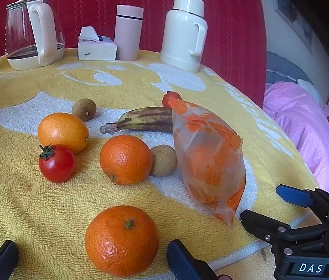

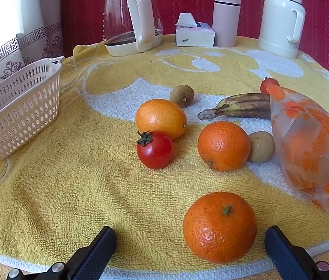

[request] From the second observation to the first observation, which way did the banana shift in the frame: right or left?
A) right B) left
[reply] B
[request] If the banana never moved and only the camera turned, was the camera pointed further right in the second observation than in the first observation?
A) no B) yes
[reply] A
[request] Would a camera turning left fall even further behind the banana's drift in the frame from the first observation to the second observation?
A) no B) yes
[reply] B
